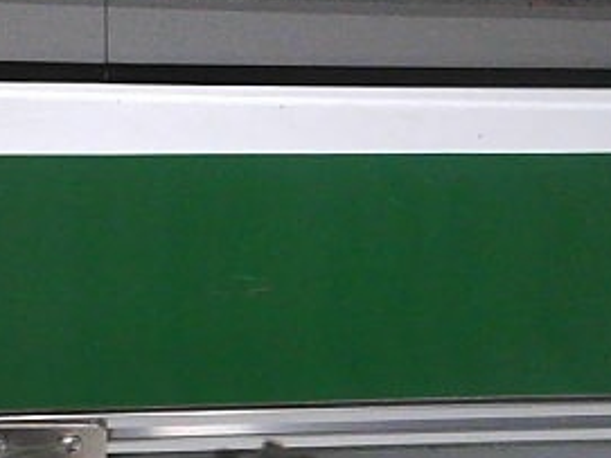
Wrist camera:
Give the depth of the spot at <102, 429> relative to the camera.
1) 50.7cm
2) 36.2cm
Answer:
2)
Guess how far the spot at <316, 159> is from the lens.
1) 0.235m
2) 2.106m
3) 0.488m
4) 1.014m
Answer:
3)
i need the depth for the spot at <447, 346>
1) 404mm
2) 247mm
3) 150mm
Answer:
1)
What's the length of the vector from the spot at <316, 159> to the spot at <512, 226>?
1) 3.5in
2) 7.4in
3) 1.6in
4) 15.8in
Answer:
1)
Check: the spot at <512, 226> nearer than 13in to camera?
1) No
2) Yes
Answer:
1)
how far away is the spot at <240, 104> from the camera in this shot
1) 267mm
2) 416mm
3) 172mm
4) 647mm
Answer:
4)
